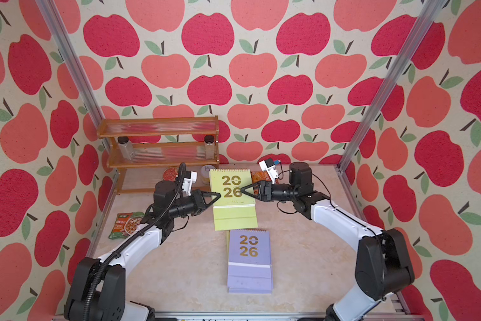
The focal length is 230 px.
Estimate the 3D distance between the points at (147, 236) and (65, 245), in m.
0.459
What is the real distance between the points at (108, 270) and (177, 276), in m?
0.471
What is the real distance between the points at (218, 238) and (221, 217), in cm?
21.1
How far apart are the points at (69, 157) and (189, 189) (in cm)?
48.4
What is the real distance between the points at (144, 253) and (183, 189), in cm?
26.1
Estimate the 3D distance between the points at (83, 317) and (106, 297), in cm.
4.4
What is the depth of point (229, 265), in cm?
83.1
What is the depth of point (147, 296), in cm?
82.5
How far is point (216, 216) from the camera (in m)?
0.767
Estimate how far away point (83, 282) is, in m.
0.439
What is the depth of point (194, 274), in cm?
87.7
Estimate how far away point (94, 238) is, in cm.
101.9
